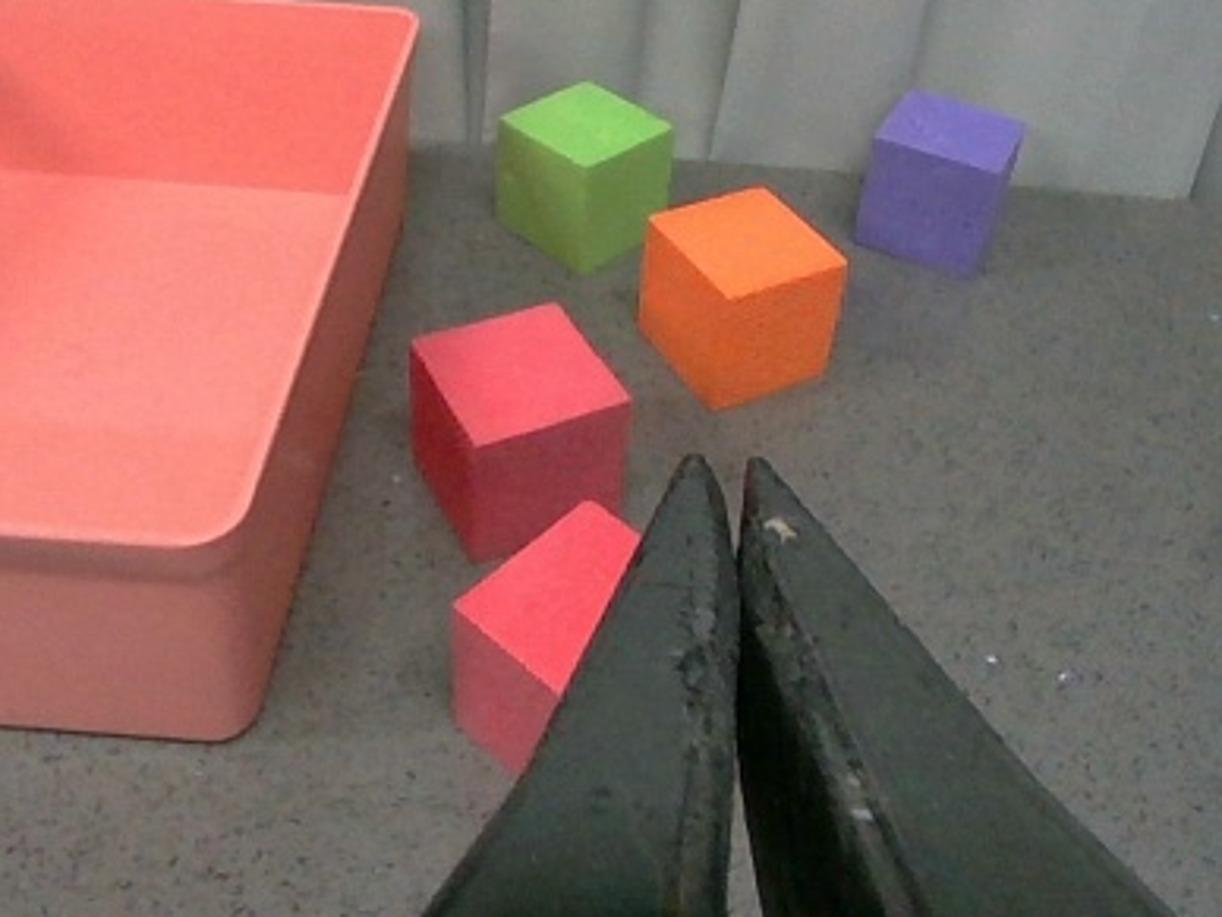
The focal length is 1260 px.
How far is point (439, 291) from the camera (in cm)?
58.4
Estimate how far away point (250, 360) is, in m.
0.53
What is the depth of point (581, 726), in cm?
7.0
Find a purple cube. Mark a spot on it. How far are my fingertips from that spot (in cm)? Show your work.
Where the fingertips would meet: at (717, 502), depth ≈ 10.2 cm
Purple cube: at (940, 174), depth ≈ 59.5 cm
Ahead = object depth - fingertip depth = 59.5 - 10.2 = 49.3 cm
Right of the fingertips ≈ 15.5 cm
Down from the fingertips ≈ -6.5 cm
Total distance = √(ahead² + right² + down²) = √(49.3² + 15.5² + (-6.5)²) = 52.1 cm
